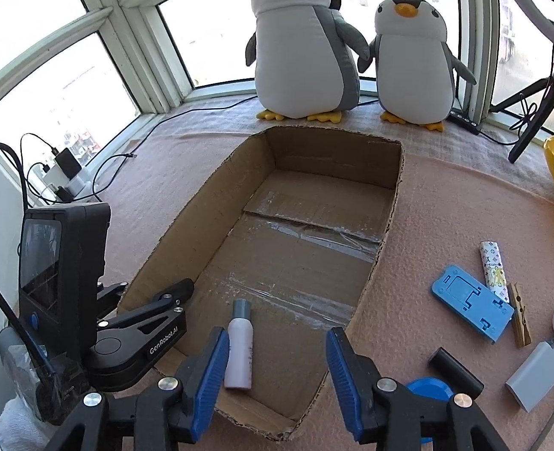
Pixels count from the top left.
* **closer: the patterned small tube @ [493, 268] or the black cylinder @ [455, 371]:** the black cylinder
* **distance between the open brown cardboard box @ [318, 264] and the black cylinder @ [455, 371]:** 14.8 cm
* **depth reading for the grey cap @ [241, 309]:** 20.7 cm
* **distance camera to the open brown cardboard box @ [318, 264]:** 23.2 cm
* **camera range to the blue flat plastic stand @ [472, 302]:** 16.7 cm
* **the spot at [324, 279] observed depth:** 22.2 cm
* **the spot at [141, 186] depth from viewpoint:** 41.4 cm
